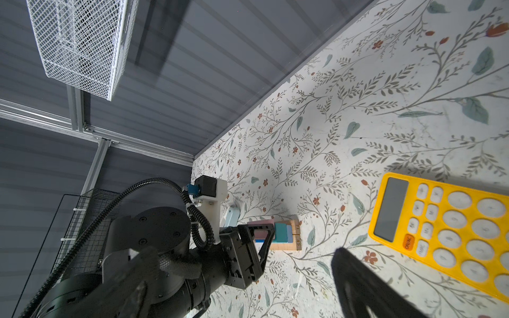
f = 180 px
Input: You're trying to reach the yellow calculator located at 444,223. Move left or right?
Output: right
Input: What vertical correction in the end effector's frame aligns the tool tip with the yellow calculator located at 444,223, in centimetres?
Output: down by 5.7 cm
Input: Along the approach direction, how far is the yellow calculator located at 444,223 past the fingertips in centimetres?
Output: about 7.4 cm
